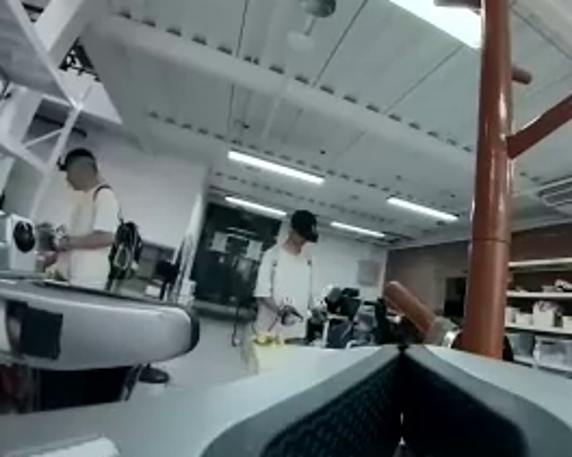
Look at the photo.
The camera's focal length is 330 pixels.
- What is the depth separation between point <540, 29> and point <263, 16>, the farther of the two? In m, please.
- approximately 0.8 m
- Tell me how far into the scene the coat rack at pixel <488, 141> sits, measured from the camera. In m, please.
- approximately 0.2 m
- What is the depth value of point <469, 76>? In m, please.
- approximately 2.1 m
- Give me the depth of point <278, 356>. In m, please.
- approximately 1.9 m
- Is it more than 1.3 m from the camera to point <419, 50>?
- yes
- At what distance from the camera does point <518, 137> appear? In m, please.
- approximately 0.2 m
